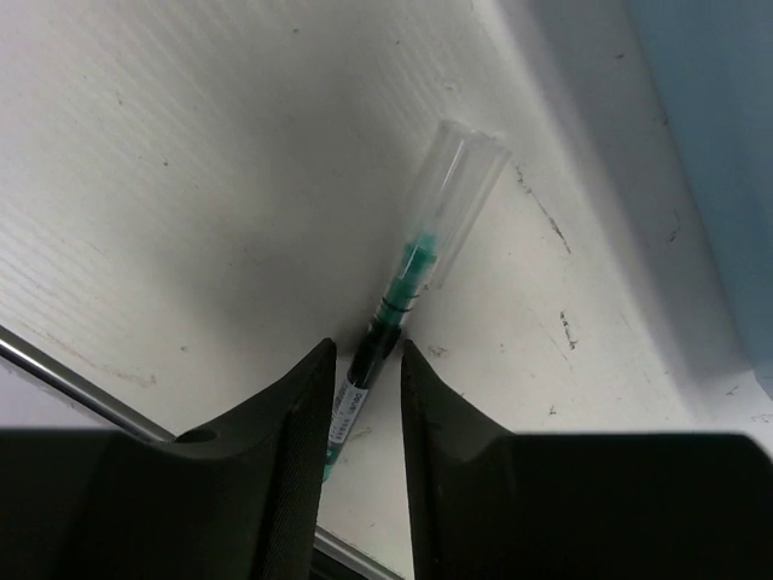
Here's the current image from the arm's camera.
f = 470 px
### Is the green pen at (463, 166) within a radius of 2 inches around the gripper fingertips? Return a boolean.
False

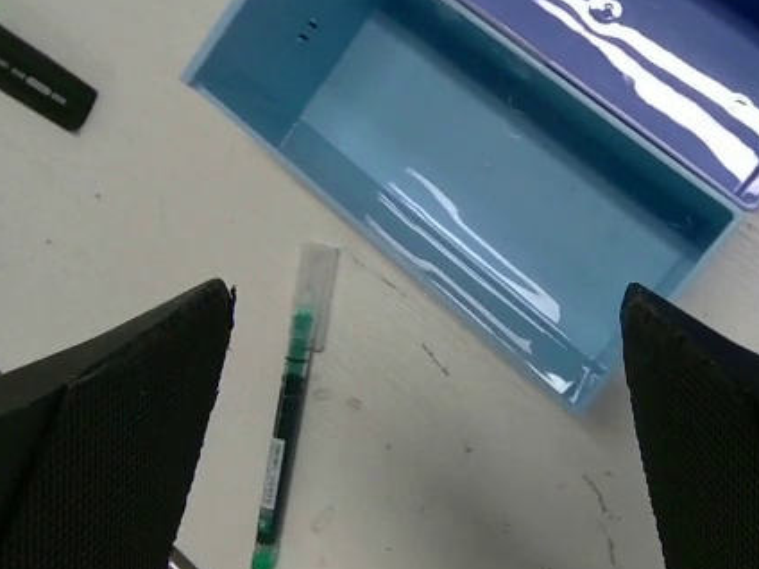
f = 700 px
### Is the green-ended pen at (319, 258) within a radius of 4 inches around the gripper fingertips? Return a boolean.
False

